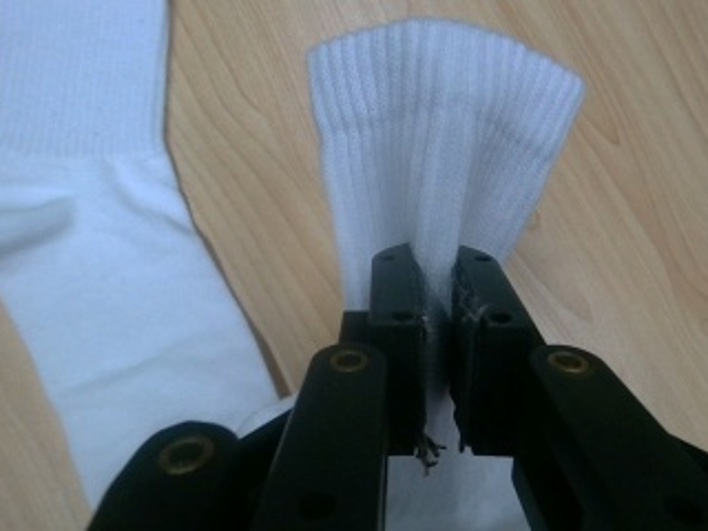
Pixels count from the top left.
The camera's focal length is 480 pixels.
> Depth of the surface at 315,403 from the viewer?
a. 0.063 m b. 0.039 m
a.
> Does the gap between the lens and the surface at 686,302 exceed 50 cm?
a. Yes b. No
b.
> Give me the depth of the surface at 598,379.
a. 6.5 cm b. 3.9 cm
a.
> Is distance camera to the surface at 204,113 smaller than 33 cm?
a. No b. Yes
b.
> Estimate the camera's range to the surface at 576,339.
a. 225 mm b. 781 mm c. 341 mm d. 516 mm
a.
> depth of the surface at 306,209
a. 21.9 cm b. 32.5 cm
a.
